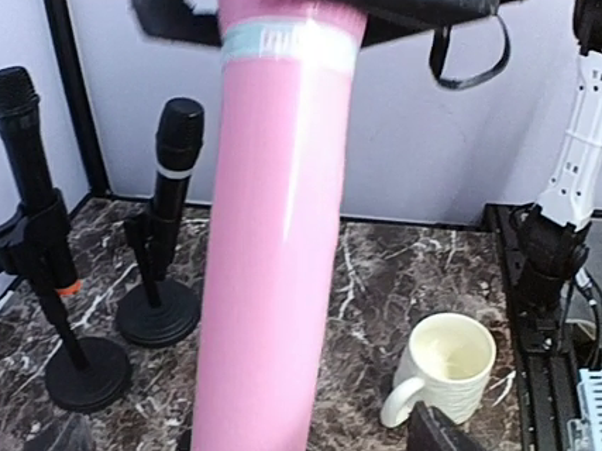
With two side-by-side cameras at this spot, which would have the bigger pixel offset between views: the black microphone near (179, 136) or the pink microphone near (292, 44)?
the pink microphone
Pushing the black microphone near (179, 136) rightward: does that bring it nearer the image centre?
yes
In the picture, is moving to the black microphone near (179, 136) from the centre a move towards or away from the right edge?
away from
